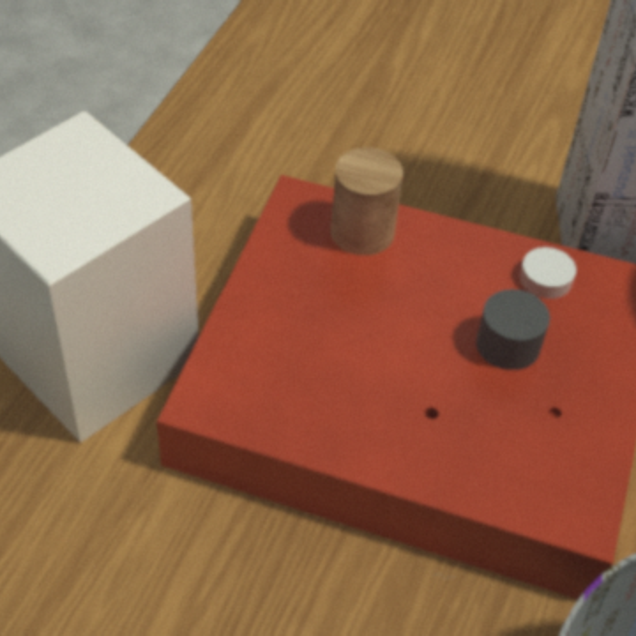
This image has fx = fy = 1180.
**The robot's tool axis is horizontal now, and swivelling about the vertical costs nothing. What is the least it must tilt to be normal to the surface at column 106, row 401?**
approximately 0 deg

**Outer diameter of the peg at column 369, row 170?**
approximately 0.027 m

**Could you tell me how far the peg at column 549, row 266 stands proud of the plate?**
approximately 0.008 m

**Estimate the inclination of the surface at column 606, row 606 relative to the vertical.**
approximately 4 deg

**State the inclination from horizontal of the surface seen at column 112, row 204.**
approximately 0 deg

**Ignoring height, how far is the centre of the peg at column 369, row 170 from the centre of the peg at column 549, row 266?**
approximately 0.079 m

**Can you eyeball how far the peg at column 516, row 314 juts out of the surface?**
approximately 0.019 m

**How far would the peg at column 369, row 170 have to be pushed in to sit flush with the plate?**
approximately 0.036 m

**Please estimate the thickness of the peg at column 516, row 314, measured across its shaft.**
approximately 0.025 m

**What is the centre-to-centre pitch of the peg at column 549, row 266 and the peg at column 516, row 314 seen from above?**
approximately 0.040 m

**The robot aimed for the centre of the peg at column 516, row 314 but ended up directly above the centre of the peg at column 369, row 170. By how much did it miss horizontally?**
approximately 0.082 m

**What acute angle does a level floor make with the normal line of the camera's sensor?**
approximately 51 deg

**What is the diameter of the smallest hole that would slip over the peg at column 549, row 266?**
approximately 0.021 m

